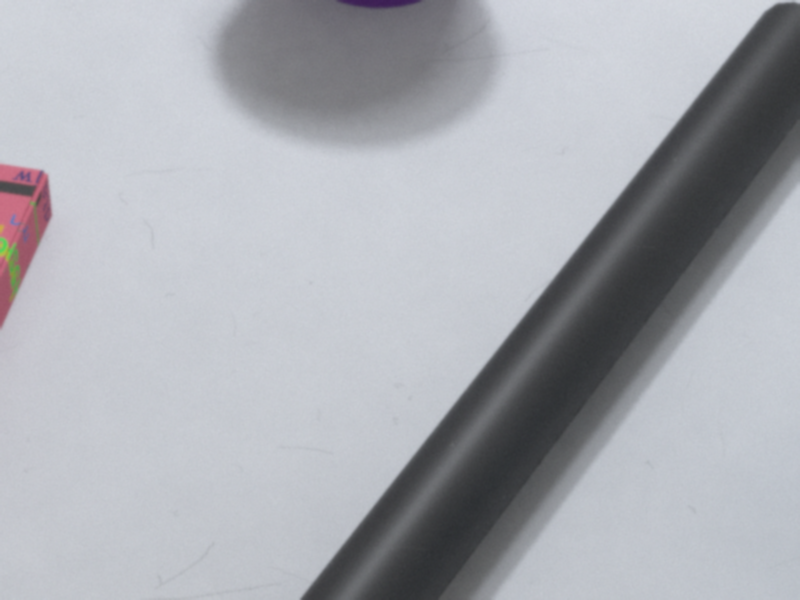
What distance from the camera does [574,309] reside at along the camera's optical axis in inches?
31.53

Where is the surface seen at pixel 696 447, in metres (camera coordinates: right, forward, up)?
(0.072, 0.803, -0.036)

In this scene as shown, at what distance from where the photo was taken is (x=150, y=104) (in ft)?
2.935

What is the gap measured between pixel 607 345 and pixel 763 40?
0.117 meters

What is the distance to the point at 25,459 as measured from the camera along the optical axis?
31.52 inches

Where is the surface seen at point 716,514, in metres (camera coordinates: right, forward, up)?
(0.076, 0.787, -0.051)

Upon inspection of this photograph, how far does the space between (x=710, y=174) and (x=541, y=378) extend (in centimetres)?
8.6

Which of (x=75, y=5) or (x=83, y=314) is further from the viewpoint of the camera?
(x=75, y=5)

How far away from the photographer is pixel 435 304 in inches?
33.02

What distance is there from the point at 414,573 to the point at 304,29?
222 millimetres

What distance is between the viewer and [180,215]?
2.831ft

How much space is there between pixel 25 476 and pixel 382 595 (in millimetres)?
107

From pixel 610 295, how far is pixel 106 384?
0.127 meters

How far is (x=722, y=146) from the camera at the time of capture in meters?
0.845

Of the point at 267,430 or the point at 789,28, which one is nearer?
the point at 267,430

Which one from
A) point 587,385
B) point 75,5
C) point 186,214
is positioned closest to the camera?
point 587,385

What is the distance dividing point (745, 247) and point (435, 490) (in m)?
0.138

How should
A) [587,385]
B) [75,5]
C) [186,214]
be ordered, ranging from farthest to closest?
[75,5], [186,214], [587,385]

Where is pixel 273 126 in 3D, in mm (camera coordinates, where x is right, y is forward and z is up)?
(-34, 888, 47)

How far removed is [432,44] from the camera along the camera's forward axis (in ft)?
2.994

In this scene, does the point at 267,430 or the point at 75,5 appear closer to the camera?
the point at 267,430

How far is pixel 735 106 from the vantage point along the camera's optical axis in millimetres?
854

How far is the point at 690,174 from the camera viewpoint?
32.93 inches
